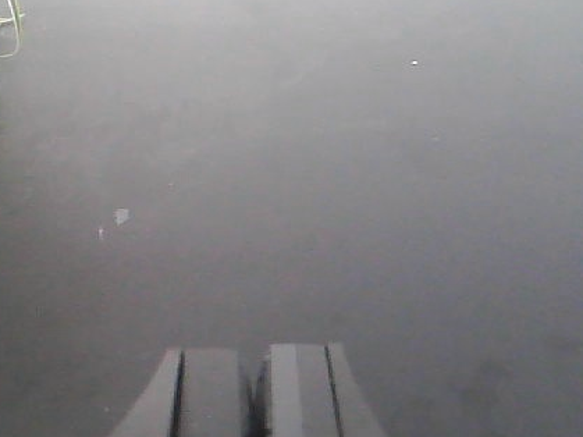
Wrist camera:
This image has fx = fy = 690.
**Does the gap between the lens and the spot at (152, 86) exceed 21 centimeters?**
Yes.

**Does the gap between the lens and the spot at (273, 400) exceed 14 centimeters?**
No.

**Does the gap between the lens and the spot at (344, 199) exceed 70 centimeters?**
No.

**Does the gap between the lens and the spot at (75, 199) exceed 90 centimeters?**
No.

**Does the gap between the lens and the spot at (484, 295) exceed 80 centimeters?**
No.

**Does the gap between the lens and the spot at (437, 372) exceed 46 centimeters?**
No.

